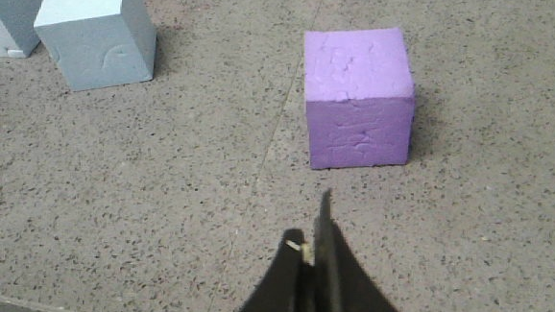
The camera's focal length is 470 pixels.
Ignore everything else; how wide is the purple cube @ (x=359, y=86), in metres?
0.056

